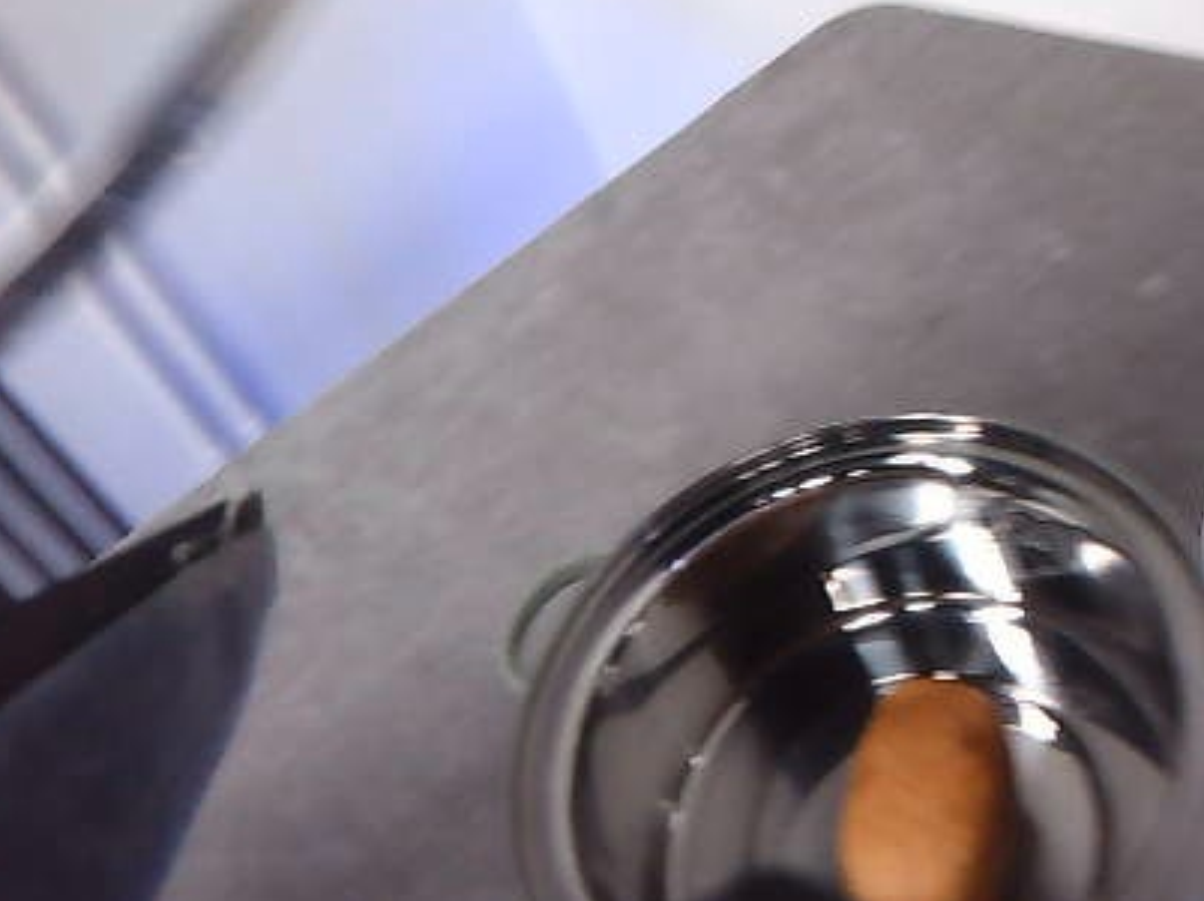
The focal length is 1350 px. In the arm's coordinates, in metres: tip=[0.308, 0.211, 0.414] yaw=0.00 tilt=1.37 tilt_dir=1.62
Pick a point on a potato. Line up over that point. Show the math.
Potato: at (932, 812)
Where the gripper would land: below the image
Gap right in the image ≈ -0.014 m
Gap up in the image ≈ 0.162 m
Image right, in the arm's axes = (cos(yaw), sin(yaw)) = (cos(0.00), sin(0.00)) = (1.000, 0.000)
Image up, in the arm's axes = (-sin(yaw), cos(yaw)) = (0.000, 1.000)
Move = gap right × image right + gap up × image up = -0.014 × (1.000, 0.000) + 0.162 × (0.000, 1.000) = (-0.014, 0.162) m
Goal = tip + move = (0.308, 0.211) + (-0.014, 0.162) = (0.294, 0.373) m
Length of the move = √((-0.014)² + 0.162²) = 0.163 m
Already lined up (within 0.02 m)? 0.163 ≥ 0.02, so no
